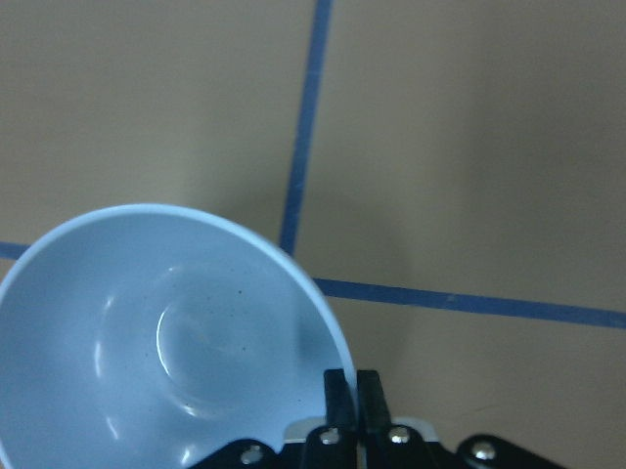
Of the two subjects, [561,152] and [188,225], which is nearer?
[188,225]

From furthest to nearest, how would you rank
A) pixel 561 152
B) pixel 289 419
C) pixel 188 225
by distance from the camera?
1. pixel 561 152
2. pixel 289 419
3. pixel 188 225

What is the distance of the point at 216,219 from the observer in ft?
0.499

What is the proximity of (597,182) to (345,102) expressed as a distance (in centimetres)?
15.1

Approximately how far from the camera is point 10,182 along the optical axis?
0.268 m

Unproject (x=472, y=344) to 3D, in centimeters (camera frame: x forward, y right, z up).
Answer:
(26.6, 9.2, -6.3)

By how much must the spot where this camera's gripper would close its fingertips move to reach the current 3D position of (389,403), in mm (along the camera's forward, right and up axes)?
(108, 31, -41)

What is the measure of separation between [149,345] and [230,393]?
1.65 inches

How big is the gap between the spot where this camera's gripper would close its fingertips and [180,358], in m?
0.085

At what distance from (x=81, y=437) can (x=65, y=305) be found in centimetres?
5.2

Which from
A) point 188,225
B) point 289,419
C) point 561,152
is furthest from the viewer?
point 561,152

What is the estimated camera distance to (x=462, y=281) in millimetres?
264

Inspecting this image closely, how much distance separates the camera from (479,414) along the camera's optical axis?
268mm

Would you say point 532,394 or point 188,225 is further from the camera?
point 532,394

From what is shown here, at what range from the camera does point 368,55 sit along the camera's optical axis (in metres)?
0.259

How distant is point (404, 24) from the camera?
258 mm

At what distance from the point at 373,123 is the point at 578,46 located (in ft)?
0.405

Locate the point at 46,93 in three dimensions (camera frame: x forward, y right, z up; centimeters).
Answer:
(26.5, -15.7, 8.4)

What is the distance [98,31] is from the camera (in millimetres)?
262

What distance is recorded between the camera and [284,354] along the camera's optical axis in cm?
19.7

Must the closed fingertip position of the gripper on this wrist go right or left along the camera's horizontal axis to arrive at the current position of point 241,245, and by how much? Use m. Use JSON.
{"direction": "left", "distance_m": 0.043}

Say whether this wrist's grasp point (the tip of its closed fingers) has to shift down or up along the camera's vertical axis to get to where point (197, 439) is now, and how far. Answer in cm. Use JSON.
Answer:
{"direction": "down", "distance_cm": 3.2}

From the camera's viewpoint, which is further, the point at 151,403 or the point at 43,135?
the point at 43,135

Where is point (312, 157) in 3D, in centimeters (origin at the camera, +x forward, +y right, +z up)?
(26.3, -0.2, 4.6)

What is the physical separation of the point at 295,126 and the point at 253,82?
0.035 metres

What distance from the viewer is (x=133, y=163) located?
266 millimetres

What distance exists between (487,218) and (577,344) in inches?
3.59
